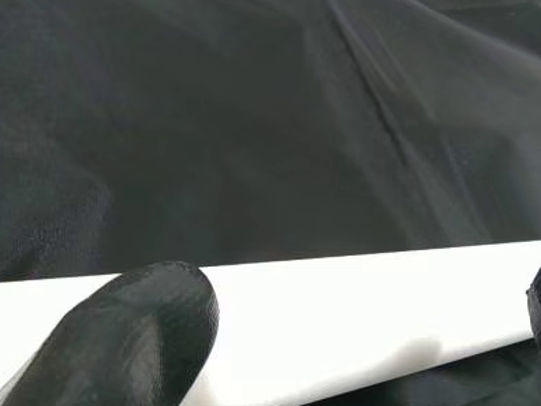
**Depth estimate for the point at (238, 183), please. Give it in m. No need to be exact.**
Maybe 0.18 m.

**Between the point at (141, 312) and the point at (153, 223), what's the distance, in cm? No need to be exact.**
~10 cm

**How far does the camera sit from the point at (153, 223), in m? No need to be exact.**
0.17 m or so.

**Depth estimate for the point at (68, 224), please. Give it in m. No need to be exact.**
The point at (68, 224) sits about 0.16 m away.

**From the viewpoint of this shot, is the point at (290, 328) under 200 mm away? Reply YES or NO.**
YES.

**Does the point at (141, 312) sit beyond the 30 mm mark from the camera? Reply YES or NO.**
YES.

